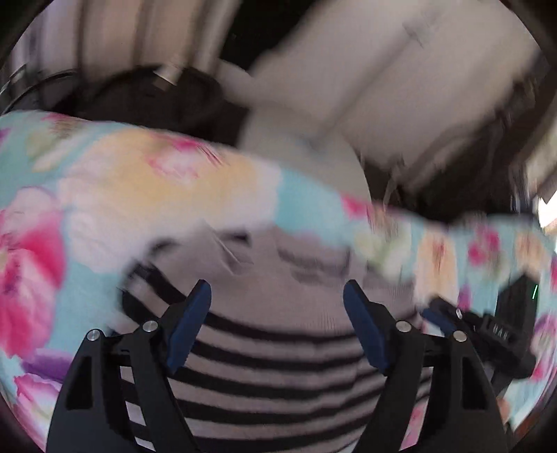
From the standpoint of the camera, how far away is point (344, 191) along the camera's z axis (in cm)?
50.6

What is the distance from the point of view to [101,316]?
0.140m

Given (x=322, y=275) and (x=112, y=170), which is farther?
(x=322, y=275)

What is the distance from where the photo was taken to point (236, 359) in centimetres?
17.3

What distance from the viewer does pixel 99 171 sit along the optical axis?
0.181 metres

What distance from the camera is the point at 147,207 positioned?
0.652 feet

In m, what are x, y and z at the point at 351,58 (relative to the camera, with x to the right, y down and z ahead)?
(0.212, -0.479, 0.434)

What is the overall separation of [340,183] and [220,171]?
13.85 inches

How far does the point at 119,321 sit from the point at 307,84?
2.225 ft

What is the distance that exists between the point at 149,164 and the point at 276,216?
171 millimetres

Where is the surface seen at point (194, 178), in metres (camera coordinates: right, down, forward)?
(-0.096, -0.059, 0.235)

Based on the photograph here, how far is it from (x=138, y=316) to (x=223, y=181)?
0.179 meters

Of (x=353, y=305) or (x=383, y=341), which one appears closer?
(x=383, y=341)

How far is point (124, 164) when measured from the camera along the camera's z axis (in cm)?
19.8

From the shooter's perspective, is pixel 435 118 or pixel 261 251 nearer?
pixel 261 251

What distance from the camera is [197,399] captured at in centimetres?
13.4

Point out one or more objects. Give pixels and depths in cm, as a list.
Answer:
- floral sheet [146,181]: 20.6 cm

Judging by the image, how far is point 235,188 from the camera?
0.255 meters
